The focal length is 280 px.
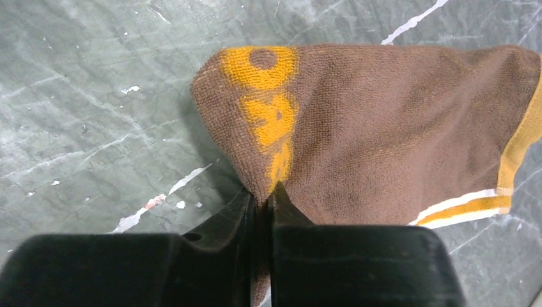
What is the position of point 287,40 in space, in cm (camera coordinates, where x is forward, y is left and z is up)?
(15.0, -0.6, 6.0)

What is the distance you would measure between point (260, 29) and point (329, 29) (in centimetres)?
4.3

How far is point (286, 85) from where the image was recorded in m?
0.133

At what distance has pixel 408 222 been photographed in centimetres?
18.9

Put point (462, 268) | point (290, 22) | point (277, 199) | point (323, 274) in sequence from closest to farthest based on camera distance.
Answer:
point (323, 274)
point (277, 199)
point (290, 22)
point (462, 268)

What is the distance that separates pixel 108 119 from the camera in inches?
4.71

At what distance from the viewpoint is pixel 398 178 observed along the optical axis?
0.173 meters

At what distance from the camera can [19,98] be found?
10.6 centimetres

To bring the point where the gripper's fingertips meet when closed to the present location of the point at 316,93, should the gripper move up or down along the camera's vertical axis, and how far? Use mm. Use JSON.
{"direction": "up", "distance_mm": 50}

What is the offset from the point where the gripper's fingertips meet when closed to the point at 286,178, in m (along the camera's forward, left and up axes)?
(0.001, -0.011, 0.004)

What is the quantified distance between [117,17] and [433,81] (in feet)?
0.569

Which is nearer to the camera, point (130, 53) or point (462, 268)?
point (130, 53)

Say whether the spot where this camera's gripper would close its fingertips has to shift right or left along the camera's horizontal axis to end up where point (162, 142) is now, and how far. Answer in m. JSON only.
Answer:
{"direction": "left", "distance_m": 0.048}

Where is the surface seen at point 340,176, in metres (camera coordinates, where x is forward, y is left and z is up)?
(0.161, -0.037, -0.014)

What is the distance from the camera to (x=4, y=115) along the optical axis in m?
0.105

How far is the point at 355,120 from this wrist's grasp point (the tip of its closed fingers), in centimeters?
6.2

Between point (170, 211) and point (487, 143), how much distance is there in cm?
22.2

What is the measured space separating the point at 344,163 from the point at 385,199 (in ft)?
0.130

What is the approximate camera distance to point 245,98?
11.7 cm

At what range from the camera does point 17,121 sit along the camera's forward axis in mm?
107

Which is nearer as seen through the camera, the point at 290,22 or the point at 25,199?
the point at 25,199

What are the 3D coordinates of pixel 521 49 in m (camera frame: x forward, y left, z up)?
(0.187, -0.167, 0.070)

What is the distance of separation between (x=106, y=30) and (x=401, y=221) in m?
0.196

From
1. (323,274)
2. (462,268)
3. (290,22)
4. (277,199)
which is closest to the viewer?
(323,274)

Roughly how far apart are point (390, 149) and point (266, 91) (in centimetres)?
8.9

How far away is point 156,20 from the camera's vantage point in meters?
0.122

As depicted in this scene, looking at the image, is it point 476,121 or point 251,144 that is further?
point 476,121
